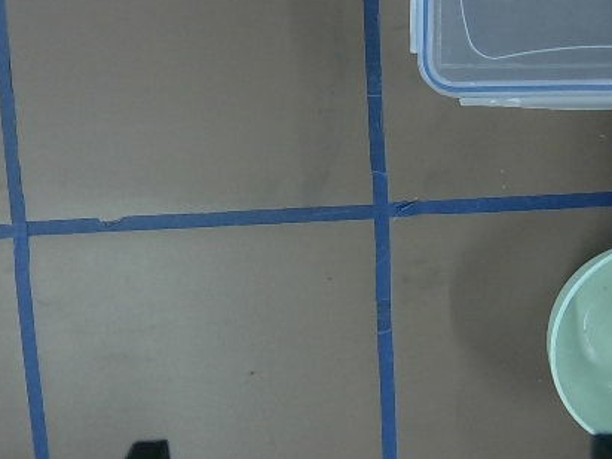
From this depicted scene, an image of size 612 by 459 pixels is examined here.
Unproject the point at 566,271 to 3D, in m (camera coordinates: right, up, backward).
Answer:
(0.177, -0.028, -0.467)

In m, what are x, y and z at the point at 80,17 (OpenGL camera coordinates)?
(-0.147, 0.139, -0.452)

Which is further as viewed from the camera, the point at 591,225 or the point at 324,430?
the point at 324,430

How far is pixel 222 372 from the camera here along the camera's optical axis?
48.8cm

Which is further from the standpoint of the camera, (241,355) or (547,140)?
(241,355)

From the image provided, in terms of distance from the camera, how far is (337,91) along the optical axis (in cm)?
45.3

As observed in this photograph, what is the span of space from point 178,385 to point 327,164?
0.613 feet

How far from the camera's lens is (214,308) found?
48.1cm

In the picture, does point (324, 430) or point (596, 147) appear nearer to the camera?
point (596, 147)

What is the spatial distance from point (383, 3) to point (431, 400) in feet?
0.89

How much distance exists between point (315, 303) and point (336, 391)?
6.5 centimetres

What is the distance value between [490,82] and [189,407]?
30.1 centimetres

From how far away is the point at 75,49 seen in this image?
0.46m

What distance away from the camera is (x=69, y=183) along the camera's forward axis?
470mm

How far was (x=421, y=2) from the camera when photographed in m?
0.37

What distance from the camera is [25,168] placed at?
469mm

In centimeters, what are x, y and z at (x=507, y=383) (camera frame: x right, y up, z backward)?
(14.0, -10.8, -48.2)

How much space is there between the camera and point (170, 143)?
1.519 feet

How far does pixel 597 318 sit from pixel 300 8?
288 mm

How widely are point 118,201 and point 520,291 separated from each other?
28.0 centimetres

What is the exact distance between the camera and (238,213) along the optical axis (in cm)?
46.9
